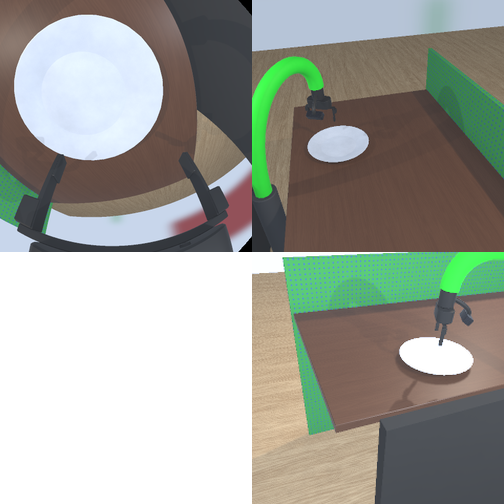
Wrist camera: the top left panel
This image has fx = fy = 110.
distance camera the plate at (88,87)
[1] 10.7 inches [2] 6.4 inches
[2]
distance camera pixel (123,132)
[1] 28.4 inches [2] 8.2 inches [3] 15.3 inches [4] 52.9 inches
[2]
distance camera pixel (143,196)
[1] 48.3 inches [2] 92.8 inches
[2]
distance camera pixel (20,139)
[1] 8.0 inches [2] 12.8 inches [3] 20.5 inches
[1]
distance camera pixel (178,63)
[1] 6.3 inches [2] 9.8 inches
[1]
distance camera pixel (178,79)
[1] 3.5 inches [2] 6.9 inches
[2]
